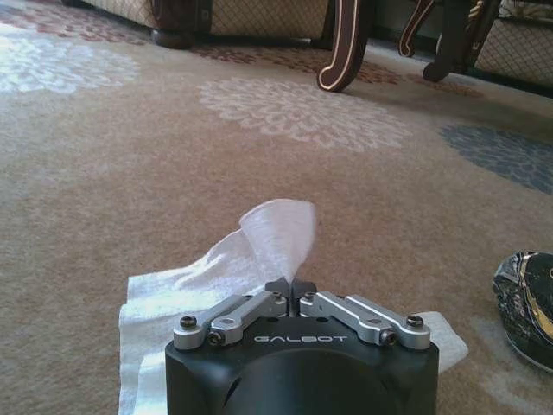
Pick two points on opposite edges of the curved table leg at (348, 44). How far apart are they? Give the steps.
Actual size ≈ 7.7 cm
Edge pixels: (334, 41), (364, 49)
Size in the image = √((364 − 334)² + (49 − 41)²) = 31 px
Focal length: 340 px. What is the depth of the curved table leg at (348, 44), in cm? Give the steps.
Distance from the camera = focal length × actual size ÷ size in the image = 340 × 7.7 ÷ 31 = 84.5 cm
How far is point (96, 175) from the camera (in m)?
0.369
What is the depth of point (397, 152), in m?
0.581
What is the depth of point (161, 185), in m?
0.372
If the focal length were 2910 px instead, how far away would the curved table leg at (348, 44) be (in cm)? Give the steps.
Distance from the camera = focal length × actual size ÷ size in the image = 2910 × 7.7 ÷ 31 = 722.8 cm
